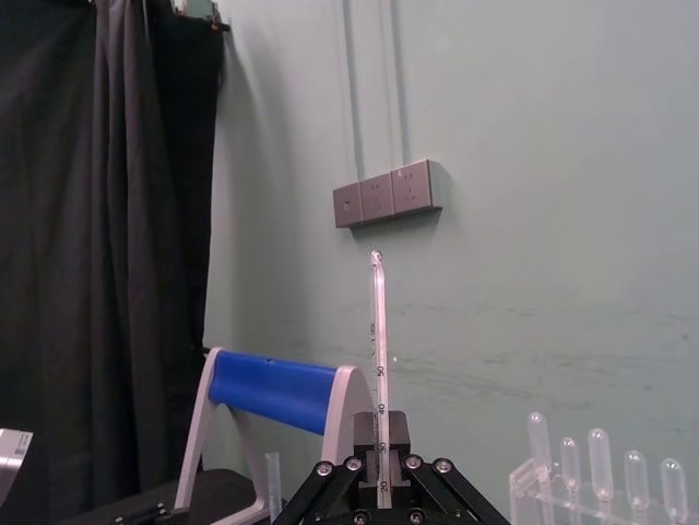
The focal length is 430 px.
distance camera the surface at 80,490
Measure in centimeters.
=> 103.6 centimeters
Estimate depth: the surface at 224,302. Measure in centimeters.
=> 142.1 centimeters
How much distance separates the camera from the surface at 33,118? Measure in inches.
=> 43.1 inches
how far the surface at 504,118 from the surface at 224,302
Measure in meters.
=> 1.047 meters
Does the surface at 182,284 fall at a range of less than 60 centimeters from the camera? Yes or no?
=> No
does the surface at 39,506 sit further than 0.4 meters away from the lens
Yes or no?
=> Yes
